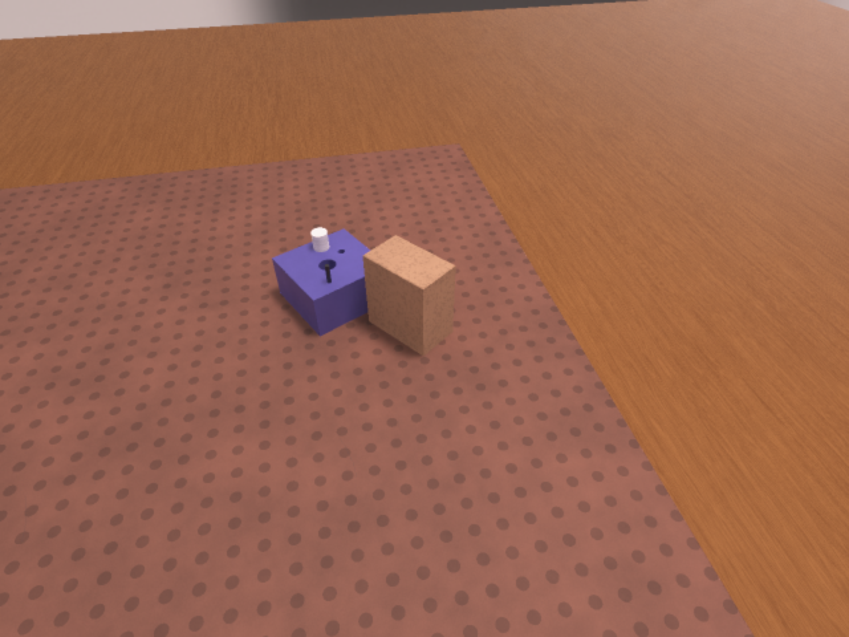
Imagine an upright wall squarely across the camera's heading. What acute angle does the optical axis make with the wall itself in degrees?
47
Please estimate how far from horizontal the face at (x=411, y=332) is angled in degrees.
90
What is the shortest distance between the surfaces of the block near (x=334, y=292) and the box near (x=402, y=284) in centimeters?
0.6
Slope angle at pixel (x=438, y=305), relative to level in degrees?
90
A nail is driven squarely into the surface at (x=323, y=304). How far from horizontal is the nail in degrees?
1
